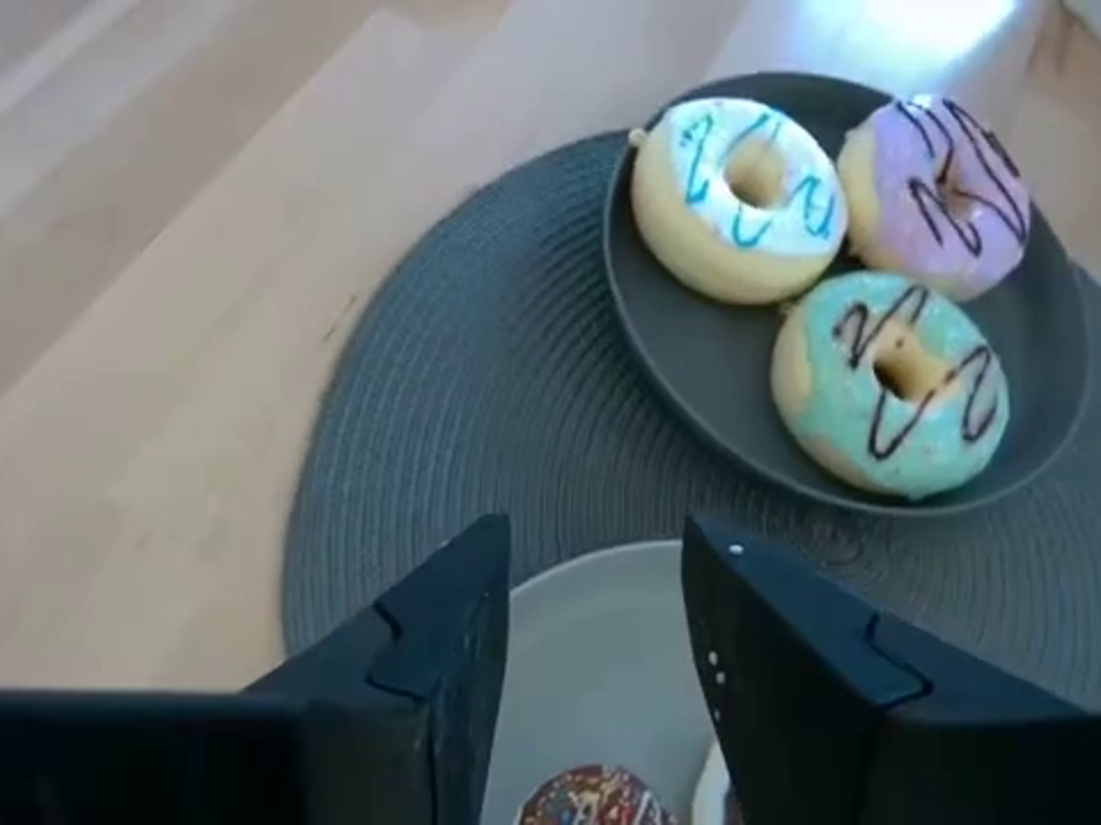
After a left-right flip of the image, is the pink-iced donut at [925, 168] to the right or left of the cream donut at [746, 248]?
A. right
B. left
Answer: B
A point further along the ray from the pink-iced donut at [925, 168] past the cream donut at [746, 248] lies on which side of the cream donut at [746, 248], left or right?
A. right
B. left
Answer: B
